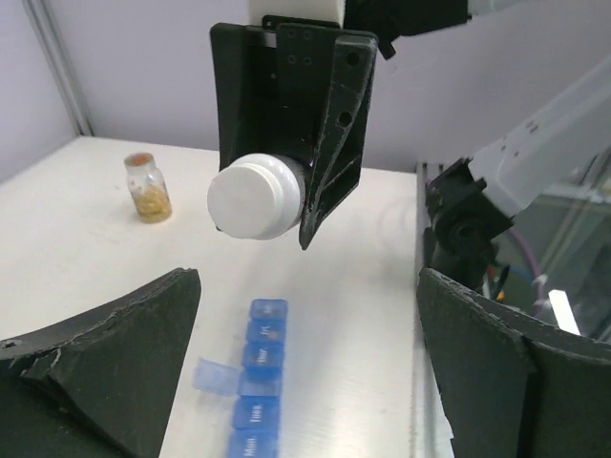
depth diff pixel column 105, row 61 - pixel column 345, row 352	34 centimetres
pixel column 33, row 72 minus pixel column 479, row 434 depth	61 centimetres
pixel column 261, row 61 distance to camera	24 centimetres
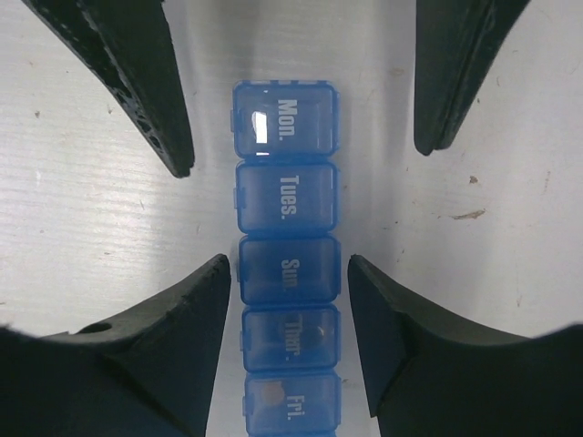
depth diff pixel column 135, row 137 - pixel column 134, row 391	9 centimetres
pixel column 362, row 125 distance to camera	16 centimetres
